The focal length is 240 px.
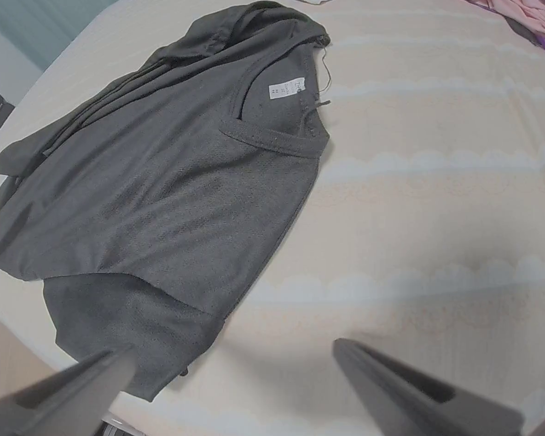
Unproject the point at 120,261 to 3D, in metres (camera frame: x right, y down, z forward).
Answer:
(-0.109, 0.031, 0.148)

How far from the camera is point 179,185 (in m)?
0.17

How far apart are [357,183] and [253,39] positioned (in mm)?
188

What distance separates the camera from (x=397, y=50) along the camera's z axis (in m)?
0.19

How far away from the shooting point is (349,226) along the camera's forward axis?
0.14m

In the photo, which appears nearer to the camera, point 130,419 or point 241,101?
point 130,419

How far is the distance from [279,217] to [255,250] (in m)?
0.03

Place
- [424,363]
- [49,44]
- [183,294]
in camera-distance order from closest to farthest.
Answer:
1. [424,363]
2. [183,294]
3. [49,44]

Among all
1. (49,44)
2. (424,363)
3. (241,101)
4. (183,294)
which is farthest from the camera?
(49,44)

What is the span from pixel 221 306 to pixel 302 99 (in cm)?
15.8

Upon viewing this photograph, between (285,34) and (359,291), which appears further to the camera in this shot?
(285,34)

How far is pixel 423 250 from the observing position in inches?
4.86

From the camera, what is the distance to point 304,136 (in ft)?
0.52

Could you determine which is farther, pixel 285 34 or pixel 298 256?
pixel 285 34

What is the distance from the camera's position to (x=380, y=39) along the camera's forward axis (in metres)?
0.20

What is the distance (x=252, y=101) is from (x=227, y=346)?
0.19 meters

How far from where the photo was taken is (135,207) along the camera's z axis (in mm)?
169

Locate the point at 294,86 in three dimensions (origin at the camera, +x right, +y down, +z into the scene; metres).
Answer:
(0.021, -0.111, 0.191)

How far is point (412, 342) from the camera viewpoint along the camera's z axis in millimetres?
106

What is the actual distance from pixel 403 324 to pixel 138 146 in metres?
0.25

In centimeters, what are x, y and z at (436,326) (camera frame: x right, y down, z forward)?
(8.7, 5.4, 10.7)

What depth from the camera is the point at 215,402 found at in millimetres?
109

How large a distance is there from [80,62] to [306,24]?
622mm
